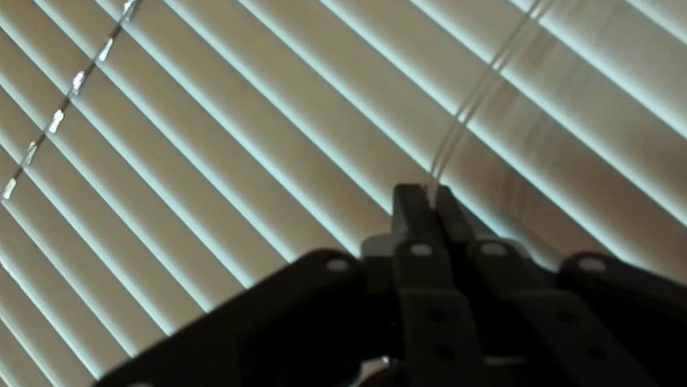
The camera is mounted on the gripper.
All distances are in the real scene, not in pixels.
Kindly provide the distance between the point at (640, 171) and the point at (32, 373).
24.8cm.
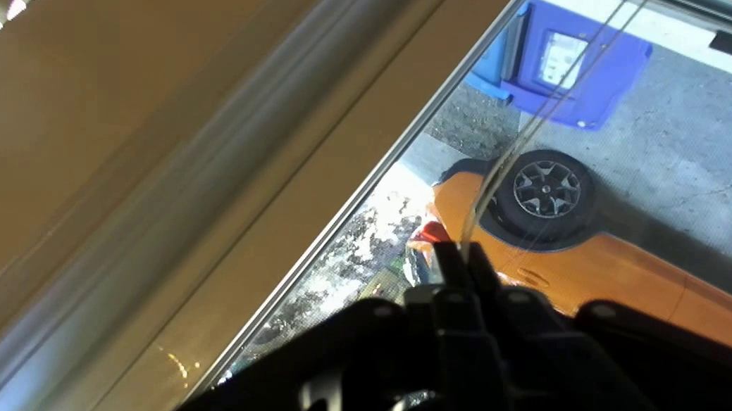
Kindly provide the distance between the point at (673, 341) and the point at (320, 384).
7.5cm.
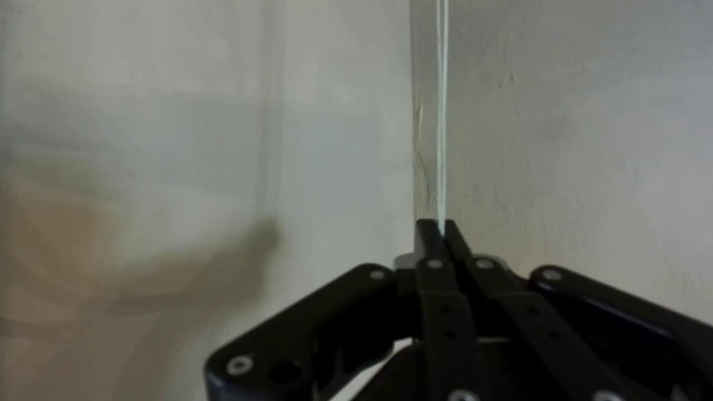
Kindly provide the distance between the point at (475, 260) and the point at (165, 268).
19.7cm.
